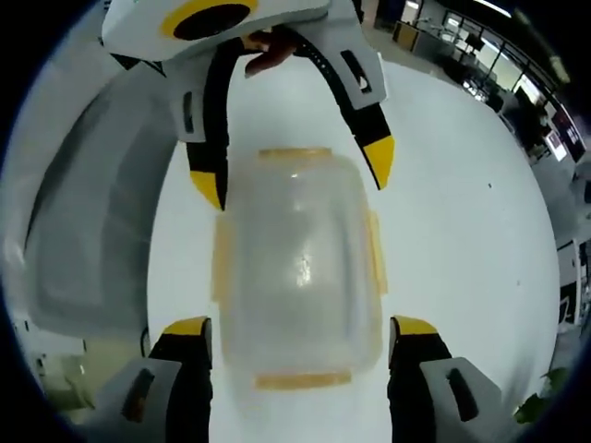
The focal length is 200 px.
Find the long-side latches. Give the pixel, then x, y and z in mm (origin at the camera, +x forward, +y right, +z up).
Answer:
(222, 263), at (194, -81, -39)

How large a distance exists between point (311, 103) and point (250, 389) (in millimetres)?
412

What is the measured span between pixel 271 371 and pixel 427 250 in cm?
22.5

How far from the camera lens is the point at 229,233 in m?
0.20

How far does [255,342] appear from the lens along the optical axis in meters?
0.17

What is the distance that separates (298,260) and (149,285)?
188mm

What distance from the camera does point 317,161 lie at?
240 mm

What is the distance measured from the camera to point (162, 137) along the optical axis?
0.853ft

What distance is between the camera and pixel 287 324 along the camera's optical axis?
0.577 feet

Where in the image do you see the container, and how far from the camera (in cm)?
(297,268), 19.6 cm

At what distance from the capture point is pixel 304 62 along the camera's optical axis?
1.197 ft

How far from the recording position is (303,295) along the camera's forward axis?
7.32 inches

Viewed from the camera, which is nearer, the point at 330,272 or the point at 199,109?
the point at 199,109

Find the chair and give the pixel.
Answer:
(92,212)

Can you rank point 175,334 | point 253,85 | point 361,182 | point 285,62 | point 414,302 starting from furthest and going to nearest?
point 285,62 > point 253,85 > point 361,182 > point 414,302 > point 175,334

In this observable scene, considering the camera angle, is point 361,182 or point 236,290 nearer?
point 236,290

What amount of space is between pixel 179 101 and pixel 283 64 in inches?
16.96

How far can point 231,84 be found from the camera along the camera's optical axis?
1.048ft

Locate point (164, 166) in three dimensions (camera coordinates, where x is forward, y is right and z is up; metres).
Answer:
(0.255, -0.219, 0.098)

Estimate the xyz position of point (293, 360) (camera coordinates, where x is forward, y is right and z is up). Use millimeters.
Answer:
(162, -5, -134)
